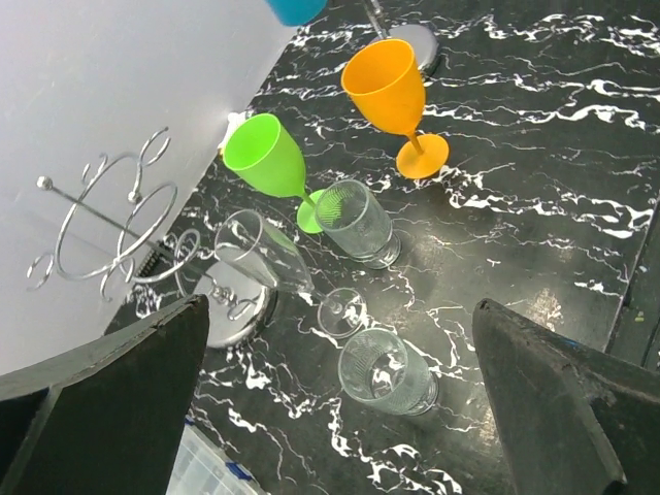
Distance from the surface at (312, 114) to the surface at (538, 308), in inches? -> That's roughly 19.7 inches.
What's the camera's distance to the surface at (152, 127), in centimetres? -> Around 76.2 centimetres.
